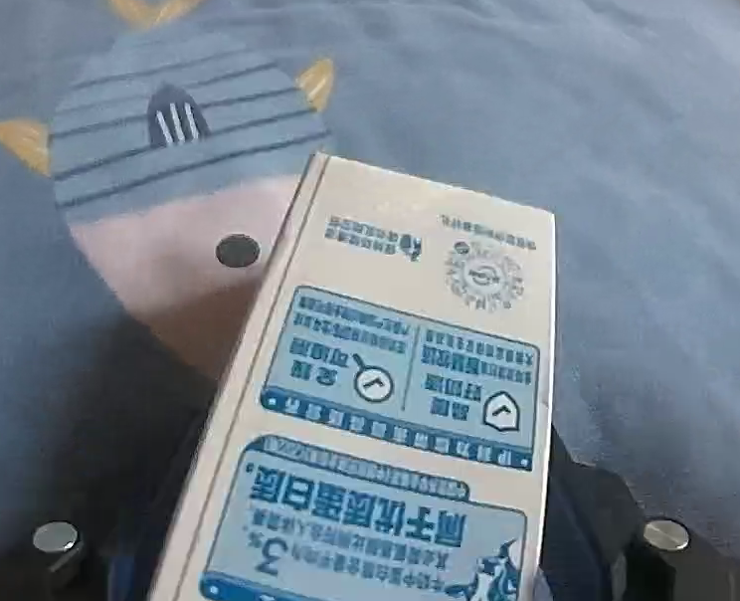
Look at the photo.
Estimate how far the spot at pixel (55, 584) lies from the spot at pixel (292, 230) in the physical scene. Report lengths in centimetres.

distance from the spot at pixel (292, 230) to the spot at pixel (55, 584) is roughly 6.9cm

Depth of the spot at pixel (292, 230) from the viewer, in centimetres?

The camera is separated from the spot at pixel (292, 230) by 10.5cm.

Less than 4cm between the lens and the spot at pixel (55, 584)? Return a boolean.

false

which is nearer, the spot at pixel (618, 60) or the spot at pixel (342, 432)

Of the spot at pixel (342, 432) and the spot at pixel (618, 60), the one nearer the lens is the spot at pixel (342, 432).

